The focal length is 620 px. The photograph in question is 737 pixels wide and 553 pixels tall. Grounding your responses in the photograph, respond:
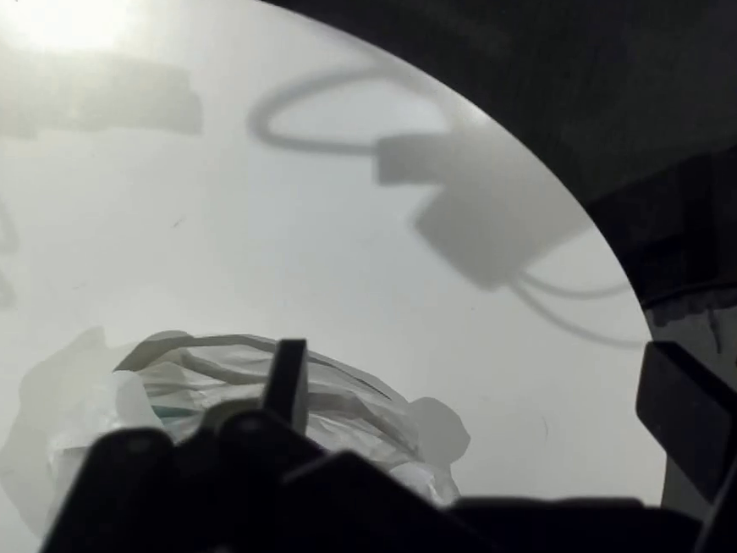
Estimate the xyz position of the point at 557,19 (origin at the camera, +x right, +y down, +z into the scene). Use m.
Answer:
(0.384, -0.524, 1.273)

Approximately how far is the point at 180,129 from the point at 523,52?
106.4 centimetres

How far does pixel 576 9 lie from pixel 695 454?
1323mm

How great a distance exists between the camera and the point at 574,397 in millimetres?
537

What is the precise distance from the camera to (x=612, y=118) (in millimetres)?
1370

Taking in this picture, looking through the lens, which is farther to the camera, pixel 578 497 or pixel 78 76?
pixel 578 497

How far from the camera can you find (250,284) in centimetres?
44.6

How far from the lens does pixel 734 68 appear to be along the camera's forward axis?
135.9 centimetres

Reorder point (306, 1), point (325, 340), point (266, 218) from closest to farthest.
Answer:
point (266, 218) < point (325, 340) < point (306, 1)

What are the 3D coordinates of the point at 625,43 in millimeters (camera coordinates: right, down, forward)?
(539, -488, 1310)

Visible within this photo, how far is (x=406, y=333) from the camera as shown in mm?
483

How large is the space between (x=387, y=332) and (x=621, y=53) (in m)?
1.11

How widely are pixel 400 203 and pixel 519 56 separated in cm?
99.0

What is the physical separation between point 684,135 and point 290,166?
4.180 ft

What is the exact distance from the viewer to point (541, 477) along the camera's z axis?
569 mm

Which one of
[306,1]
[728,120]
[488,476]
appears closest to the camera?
[488,476]

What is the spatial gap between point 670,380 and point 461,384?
37.2 cm

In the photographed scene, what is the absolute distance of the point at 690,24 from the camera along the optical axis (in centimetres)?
131.1

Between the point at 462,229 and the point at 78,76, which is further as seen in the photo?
the point at 462,229

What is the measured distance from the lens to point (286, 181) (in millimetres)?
419

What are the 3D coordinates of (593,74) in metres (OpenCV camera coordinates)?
(0.478, -0.428, 1.327)

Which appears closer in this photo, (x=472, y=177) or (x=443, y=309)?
(x=472, y=177)

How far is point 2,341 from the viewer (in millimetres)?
434
